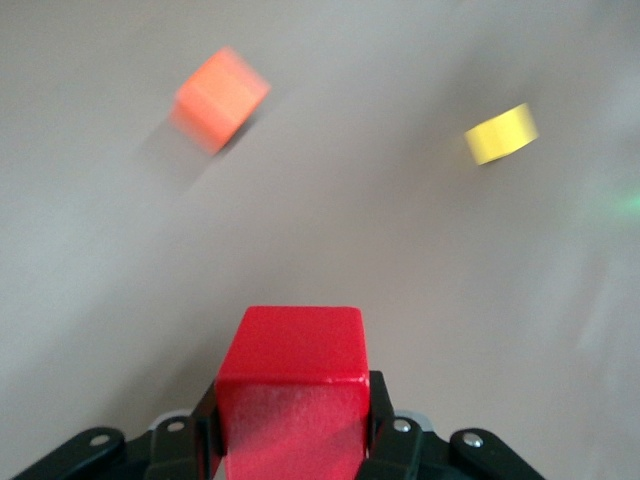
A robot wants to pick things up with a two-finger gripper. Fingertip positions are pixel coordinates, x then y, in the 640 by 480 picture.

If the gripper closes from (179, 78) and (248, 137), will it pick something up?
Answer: Yes

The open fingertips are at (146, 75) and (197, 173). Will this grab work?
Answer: No

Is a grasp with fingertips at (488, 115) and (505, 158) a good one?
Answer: Yes

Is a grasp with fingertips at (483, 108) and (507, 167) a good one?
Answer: Yes

